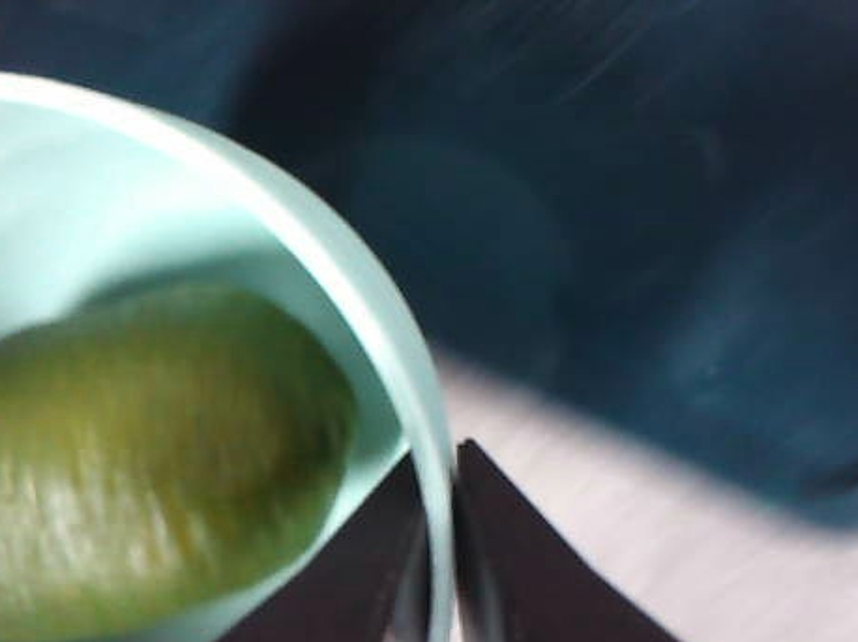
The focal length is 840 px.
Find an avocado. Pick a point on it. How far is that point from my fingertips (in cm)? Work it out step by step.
Where the fingertips would meet: at (446, 469), depth ≈ 12.3 cm
Avocado: at (117, 463), depth ≈ 11.0 cm
Ahead = object depth − fingertip depth = 11.0 − 12.3 = -1.3 cm
Right of the fingertips ≈ -4.3 cm
Down from the fingertips ≈ -0.4 cm
Straight-line distance = √(ahead² + right² + down²) = √((-1.3)² + (-4.3)² + (-0.4)²) = 4.5 cm
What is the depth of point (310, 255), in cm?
9.2
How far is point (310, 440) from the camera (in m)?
0.123
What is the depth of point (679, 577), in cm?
20.1
